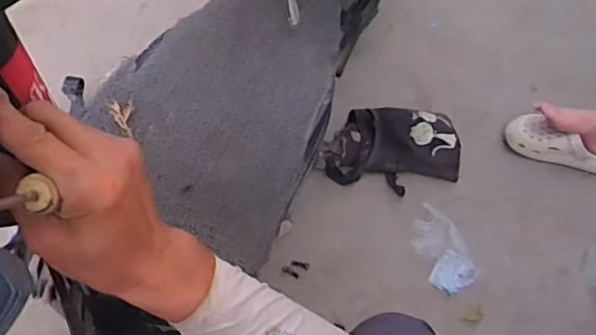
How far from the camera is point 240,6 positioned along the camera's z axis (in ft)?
2.844

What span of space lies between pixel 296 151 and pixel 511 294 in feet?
1.890

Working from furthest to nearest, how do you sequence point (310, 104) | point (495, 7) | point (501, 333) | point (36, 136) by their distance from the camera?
point (495, 7)
point (501, 333)
point (310, 104)
point (36, 136)

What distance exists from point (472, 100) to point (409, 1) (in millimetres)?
292

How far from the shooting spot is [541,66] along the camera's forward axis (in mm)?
1265

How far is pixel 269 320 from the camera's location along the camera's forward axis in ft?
1.300

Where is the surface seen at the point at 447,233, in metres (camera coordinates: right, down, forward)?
(0.297, 0.131, 1.105)

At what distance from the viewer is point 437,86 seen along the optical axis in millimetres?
1368

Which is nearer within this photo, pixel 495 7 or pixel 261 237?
pixel 261 237

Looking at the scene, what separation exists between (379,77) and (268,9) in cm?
54.2

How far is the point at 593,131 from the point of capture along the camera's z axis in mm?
1102

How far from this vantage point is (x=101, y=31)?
1.313 metres

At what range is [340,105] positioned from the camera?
131.8 cm

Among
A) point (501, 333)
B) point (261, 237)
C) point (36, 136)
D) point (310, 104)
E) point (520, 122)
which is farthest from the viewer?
point (520, 122)

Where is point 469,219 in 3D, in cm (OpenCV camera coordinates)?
(34.7, 10.7, 113.0)

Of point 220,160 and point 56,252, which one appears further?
point 220,160

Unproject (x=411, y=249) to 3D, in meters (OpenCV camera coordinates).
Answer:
(0.224, 0.163, 1.101)

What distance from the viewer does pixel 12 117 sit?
30.4 centimetres

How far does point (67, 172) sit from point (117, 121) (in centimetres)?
40.6

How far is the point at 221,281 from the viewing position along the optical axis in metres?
0.388

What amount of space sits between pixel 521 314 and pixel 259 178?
62.1 cm

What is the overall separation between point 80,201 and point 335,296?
0.790 m

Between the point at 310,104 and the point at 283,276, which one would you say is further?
the point at 283,276
